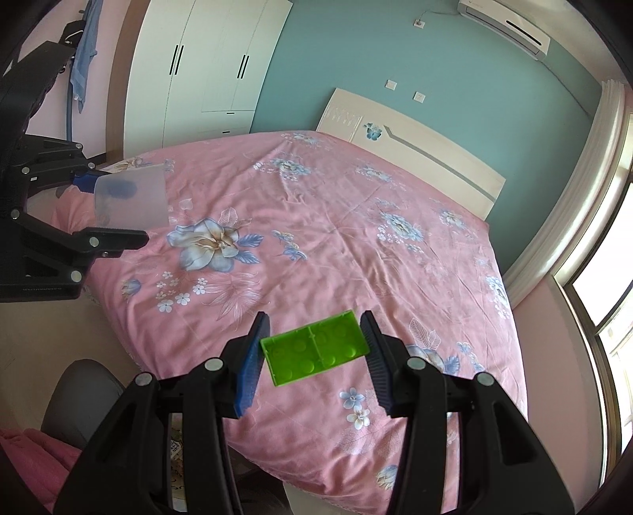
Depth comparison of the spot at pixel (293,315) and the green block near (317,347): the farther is the spot at pixel (293,315).
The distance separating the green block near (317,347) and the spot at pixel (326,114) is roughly 93.7 inches.
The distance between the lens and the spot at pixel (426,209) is 54.4 inches.
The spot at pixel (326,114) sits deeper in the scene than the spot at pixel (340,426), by 65.9 inches.
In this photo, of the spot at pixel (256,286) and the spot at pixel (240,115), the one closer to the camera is the spot at pixel (256,286).
